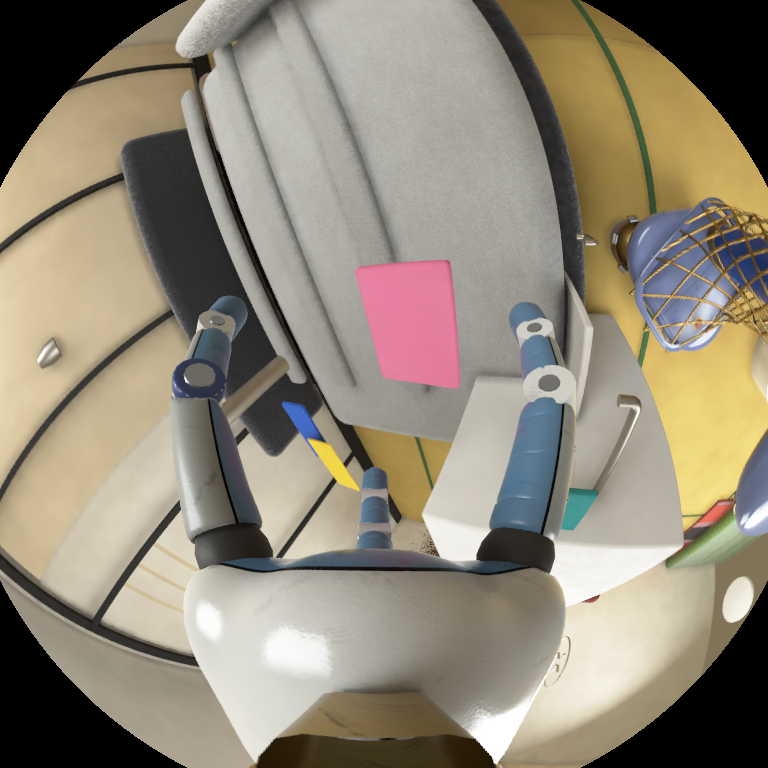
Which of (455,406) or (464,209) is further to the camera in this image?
(455,406)

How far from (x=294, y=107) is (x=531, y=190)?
0.65 meters

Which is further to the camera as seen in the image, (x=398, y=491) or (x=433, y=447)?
(x=398, y=491)

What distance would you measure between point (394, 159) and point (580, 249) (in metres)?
0.57

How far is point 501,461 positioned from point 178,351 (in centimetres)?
133.7

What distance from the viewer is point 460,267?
1.766 feet

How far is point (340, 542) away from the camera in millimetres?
2116

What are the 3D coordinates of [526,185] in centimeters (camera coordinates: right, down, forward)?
(28.2, -39.3, 35.4)

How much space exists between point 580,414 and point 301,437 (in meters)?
1.65

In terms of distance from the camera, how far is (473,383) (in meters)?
0.73

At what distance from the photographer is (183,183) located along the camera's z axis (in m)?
0.69

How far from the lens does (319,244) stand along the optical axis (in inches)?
26.21

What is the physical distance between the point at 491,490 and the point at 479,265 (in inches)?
18.46

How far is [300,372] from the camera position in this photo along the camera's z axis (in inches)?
43.98

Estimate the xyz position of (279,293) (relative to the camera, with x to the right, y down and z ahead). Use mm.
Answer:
(-388, -336, 873)

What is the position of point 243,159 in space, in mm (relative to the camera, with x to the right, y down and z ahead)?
(-467, -746, 543)

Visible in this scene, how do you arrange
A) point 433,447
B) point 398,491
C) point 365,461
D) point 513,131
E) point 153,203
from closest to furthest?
1. point 513,131
2. point 153,203
3. point 433,447
4. point 365,461
5. point 398,491

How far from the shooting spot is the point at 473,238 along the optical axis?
480 mm

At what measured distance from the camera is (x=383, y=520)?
0.437ft

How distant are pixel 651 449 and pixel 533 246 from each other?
19.57 inches

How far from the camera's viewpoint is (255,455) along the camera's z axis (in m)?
1.41

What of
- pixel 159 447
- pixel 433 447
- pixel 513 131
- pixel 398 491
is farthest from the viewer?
pixel 398 491

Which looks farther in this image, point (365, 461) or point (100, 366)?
point (365, 461)
